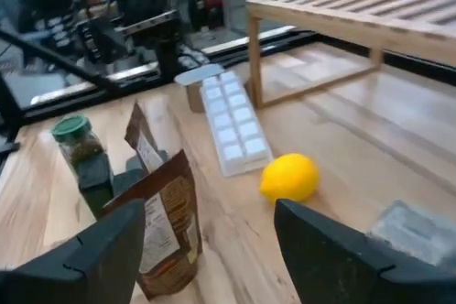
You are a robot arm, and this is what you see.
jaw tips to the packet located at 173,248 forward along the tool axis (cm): 10.9
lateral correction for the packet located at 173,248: left
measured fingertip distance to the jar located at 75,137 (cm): 27.1
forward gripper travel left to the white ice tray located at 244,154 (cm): 25.7
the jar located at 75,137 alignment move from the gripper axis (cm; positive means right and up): [-13.7, -3.5]
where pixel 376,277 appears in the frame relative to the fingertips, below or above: below
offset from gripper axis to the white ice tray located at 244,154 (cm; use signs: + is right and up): [6.3, -6.4]
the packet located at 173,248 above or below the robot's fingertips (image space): below
